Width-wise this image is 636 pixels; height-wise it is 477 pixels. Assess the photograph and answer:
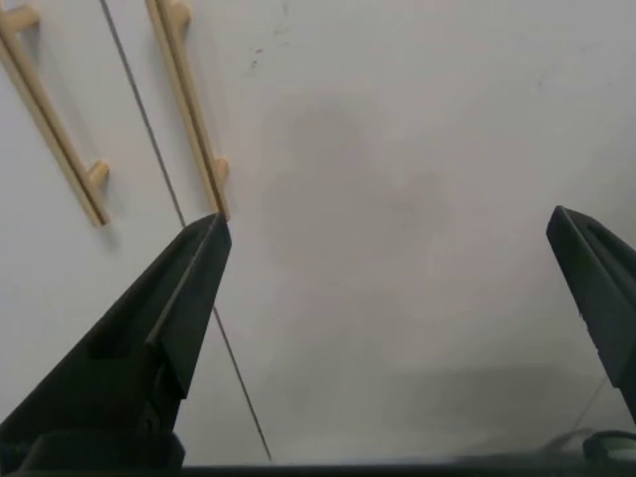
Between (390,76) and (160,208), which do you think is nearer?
(390,76)

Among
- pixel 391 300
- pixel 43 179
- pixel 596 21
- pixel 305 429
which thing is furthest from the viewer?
pixel 305 429

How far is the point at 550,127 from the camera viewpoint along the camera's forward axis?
0.245 m

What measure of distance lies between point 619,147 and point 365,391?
0.332 m

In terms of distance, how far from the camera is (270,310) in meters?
0.365

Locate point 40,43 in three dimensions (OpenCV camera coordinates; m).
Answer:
(-0.139, -0.098, 0.227)

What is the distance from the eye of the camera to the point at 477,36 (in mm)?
214

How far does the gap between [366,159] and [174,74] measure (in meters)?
0.116

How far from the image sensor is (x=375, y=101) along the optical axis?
0.240 m

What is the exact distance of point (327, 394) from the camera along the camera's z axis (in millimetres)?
459

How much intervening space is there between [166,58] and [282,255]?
15.6 centimetres

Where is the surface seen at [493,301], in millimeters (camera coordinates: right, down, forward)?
(151, 54, 351)

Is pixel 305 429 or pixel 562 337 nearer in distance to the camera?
pixel 562 337

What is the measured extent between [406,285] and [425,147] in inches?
4.96

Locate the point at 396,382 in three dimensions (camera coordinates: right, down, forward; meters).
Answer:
(0.084, 0.151, 0.441)

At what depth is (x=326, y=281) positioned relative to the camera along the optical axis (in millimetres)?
340

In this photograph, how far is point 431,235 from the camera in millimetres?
304

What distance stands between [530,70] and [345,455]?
0.523 m

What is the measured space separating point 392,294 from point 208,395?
0.788ft

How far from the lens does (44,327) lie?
38.2 cm

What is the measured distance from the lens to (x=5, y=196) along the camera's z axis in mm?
290

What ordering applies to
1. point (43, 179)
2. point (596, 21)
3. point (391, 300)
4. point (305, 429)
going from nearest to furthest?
1. point (596, 21)
2. point (43, 179)
3. point (391, 300)
4. point (305, 429)

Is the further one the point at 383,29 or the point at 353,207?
the point at 353,207
